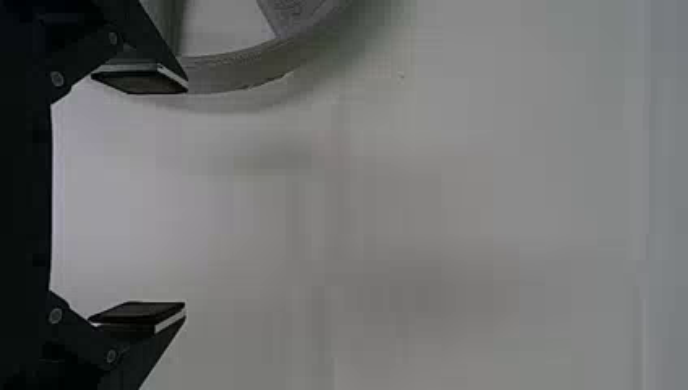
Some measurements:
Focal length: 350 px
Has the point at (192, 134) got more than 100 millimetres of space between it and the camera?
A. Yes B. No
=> A
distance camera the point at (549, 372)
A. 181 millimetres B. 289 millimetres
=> B
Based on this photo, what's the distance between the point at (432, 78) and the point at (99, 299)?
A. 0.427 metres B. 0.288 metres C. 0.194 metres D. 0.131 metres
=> B
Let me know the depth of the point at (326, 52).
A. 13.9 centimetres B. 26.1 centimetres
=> B
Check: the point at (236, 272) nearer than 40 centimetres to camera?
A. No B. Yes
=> B
